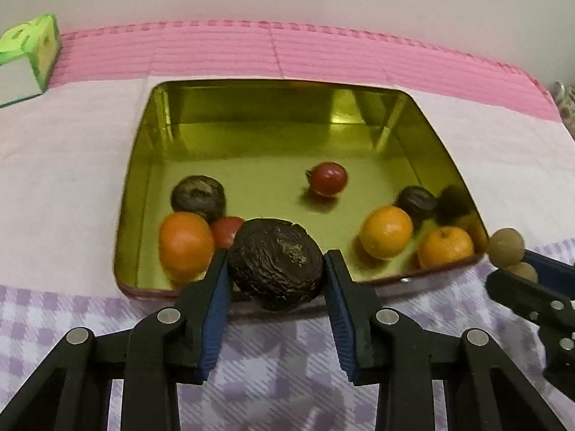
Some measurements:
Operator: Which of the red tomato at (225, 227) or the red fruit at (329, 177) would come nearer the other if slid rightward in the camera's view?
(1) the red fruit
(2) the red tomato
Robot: 2
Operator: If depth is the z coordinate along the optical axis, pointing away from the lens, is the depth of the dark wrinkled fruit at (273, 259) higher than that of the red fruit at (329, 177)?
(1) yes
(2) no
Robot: 2
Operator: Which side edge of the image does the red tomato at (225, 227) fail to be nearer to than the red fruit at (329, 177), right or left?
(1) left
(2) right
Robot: 2
